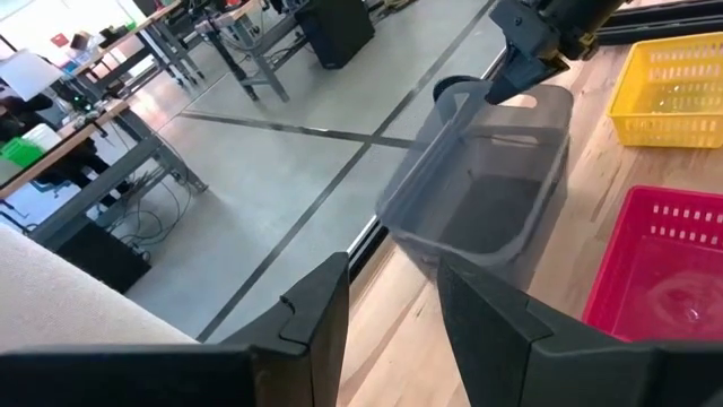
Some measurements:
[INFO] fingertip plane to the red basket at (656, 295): 17.7 centimeters
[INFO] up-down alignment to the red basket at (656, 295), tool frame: Down by 12.7 centimeters
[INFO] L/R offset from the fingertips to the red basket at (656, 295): Right by 24.7 centimeters
